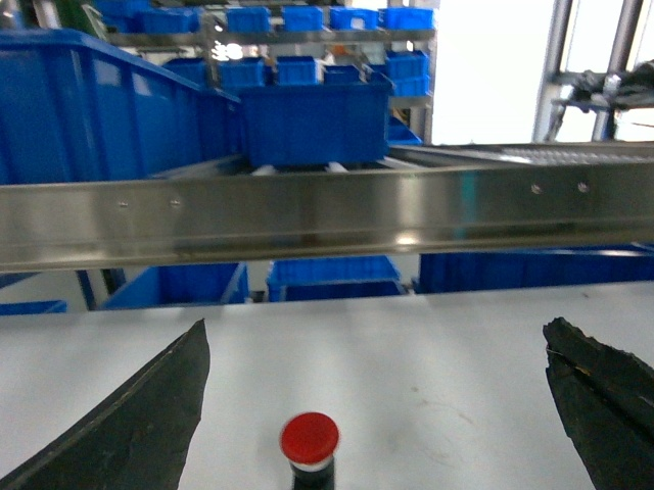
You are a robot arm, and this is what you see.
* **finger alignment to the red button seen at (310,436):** left: 2.4 centimetres, down: 16.4 centimetres
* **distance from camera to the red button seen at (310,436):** 26.3 centimetres
